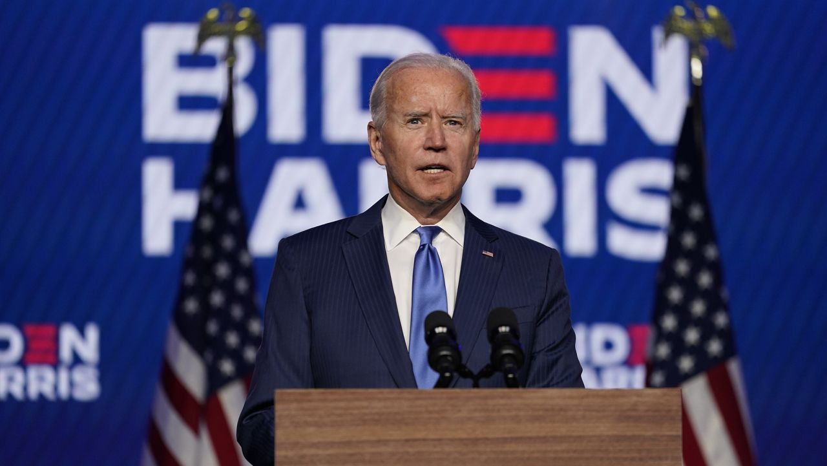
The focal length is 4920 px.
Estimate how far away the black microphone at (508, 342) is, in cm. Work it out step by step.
Edge pixels: (501, 307), (511, 388)
Physical size parallel to the image plane: about 12.8 cm
Apparent size = sqrt((511 - 501)^2 + (388 - 307)^2) = 82 px
Depth = focal length * physical size / apparent size = 4920 * 12.8 / 82 = 768.0 cm
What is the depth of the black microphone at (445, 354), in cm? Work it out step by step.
Edge pixels: (433, 311), (450, 385)
Physical size parallel to the image plane: about 11.9 cm
Apparent size = sqrt((450 - 433)^2 + (385 - 311)^2) = 76 px
Depth = focal length * physical size / apparent size = 4920 * 11.9 / 76 = 770.4 cm
